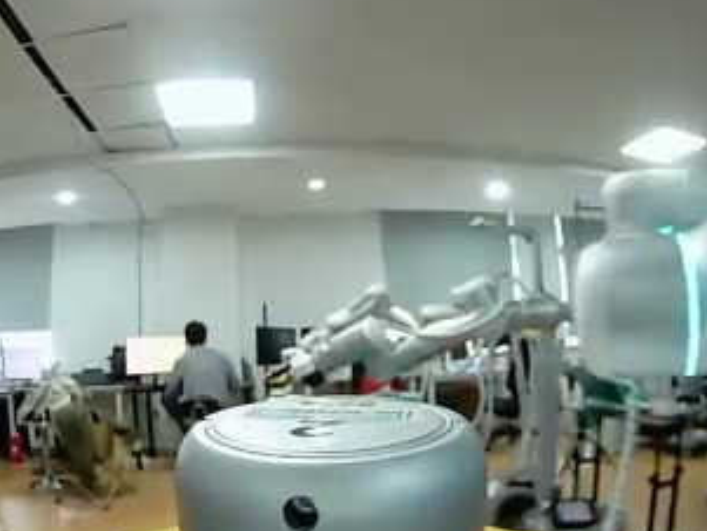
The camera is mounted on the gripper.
1. What's the camera's distance to the spot at pixel <252, 363>?
4.66 m
2. Tell me the distance from the camera to the spot at pixel <571, 104>.
3.15 m
3. How far is the spot at pixel <550, 83> from where the picture was taken?
2.88 m
